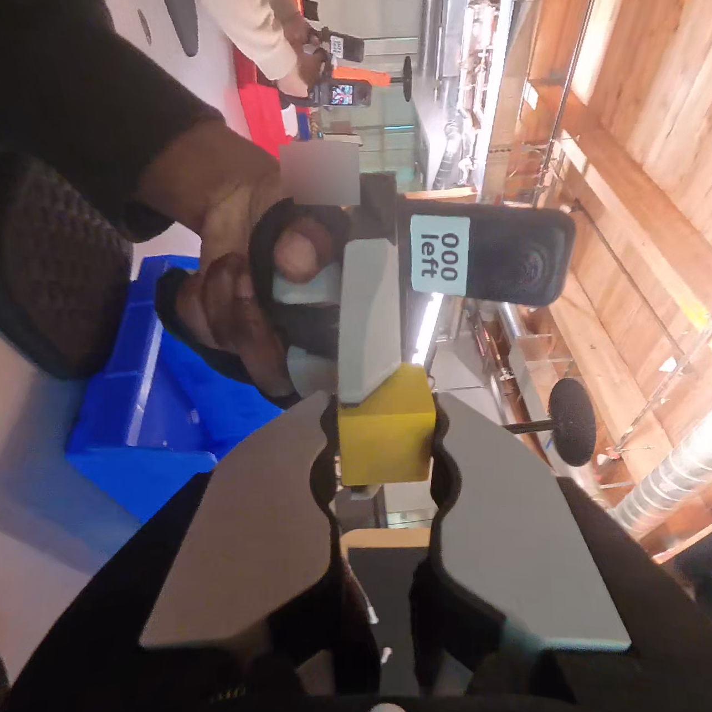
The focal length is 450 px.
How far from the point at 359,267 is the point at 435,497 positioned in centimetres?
6.9

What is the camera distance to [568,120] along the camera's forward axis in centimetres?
441.4

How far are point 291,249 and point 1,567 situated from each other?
0.813ft

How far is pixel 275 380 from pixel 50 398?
0.698 ft

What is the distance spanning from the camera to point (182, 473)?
31.8 centimetres

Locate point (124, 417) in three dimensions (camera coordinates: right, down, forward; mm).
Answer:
(-155, 45, 312)

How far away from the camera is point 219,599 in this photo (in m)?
0.07

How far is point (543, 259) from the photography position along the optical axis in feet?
0.71

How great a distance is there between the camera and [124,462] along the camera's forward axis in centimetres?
30.9

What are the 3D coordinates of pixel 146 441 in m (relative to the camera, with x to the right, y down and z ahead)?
(-0.198, 0.086, 0.432)

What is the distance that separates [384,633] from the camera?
621mm

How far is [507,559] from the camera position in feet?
0.23

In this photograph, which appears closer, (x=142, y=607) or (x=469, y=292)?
(x=142, y=607)

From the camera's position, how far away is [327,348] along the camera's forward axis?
0.570 feet

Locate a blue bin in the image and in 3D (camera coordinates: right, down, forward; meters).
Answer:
(131, 411), at (-0.152, 0.042, 0.315)

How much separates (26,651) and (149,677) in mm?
283
